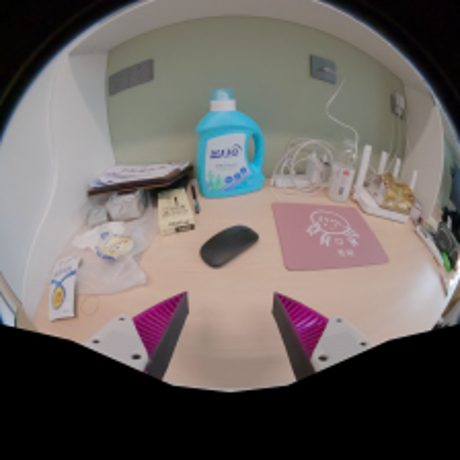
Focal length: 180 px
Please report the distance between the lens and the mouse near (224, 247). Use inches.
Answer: 11.7 in.
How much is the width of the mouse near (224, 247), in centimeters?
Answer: 4.7 cm.
